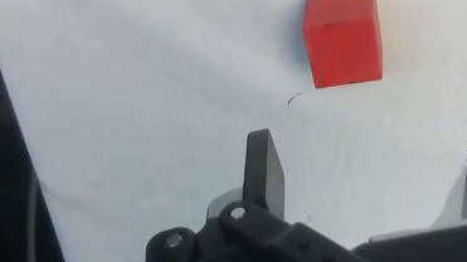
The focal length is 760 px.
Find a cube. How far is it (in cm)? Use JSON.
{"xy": [341, 18], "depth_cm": 51.7}
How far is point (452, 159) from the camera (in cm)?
64.1
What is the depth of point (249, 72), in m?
0.60
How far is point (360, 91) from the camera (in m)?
0.60
